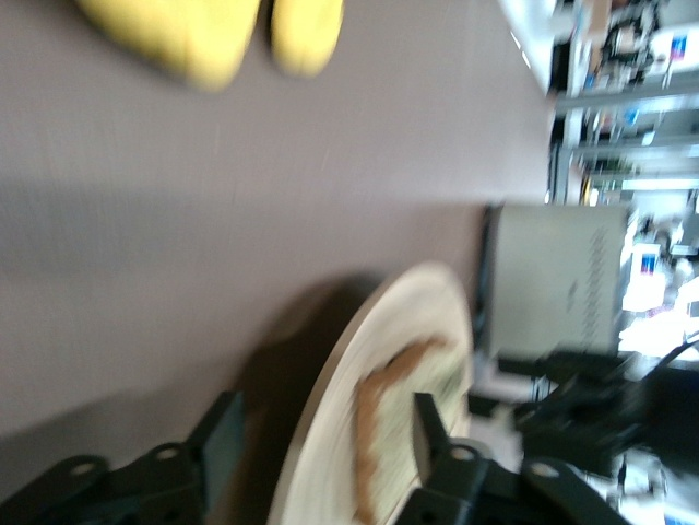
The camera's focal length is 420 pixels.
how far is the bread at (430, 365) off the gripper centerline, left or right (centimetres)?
right by 7 cm

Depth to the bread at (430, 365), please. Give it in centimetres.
32 cm

